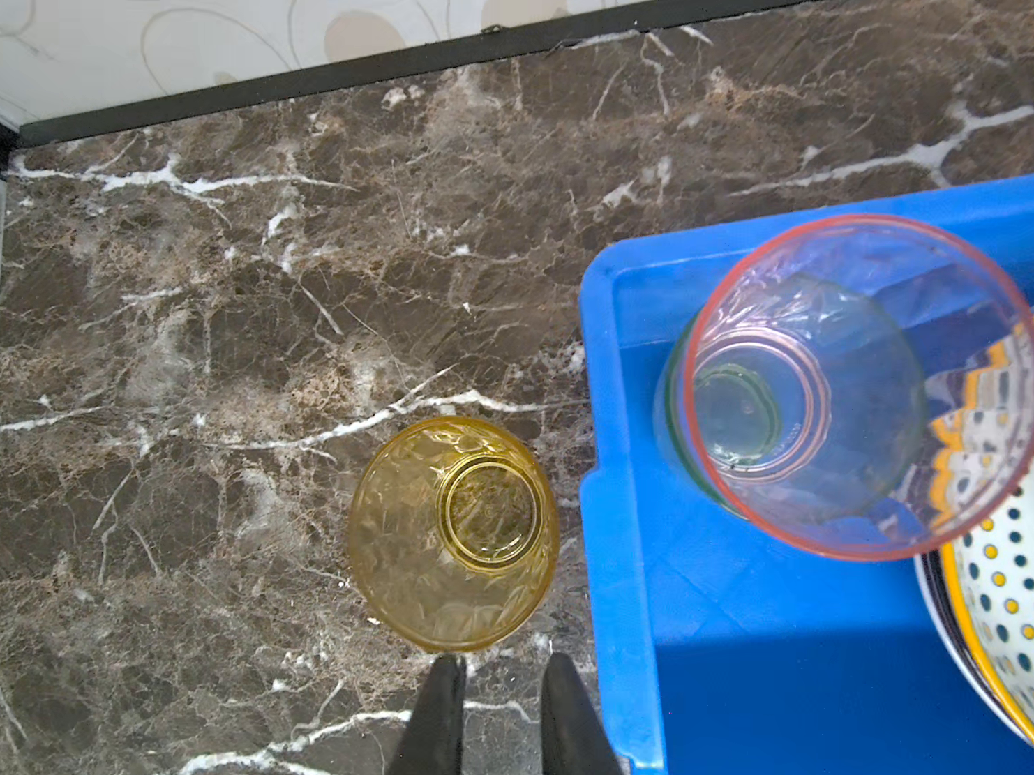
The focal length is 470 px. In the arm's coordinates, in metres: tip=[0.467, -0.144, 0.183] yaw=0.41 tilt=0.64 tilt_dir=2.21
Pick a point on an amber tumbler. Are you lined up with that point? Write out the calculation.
Amber tumbler: pixel (452, 532)
Going straight down, the gripper lands at: (545, 567)
Gap right in the picture ≈ -0.052 m
Gap up in the picture ≈ 0.017 m
Picture right, in the arm's axes = (cos(yaw), sin(yaw)) = (cos(0.41), sin(0.41)) = (0.917, 0.399)
Picture up, in the arm's axes = (-sin(yaw), cos(yaw)) = (-0.399, 0.917)
Move = gap right × picture right + gap up × picture up = -0.052 × (0.917, 0.399) + 0.017 × (-0.399, 0.917) = (-0.054, -0.005) m
Target = tip + move = (0.467, -0.144) + (-0.054, -0.005) = (0.413, -0.149) m
Length of the move = √((-0.054)² + (-0.005)²) = 0.054 m
Lined up (within 0.02 m)? 0.054 ≥ 0.02, so no
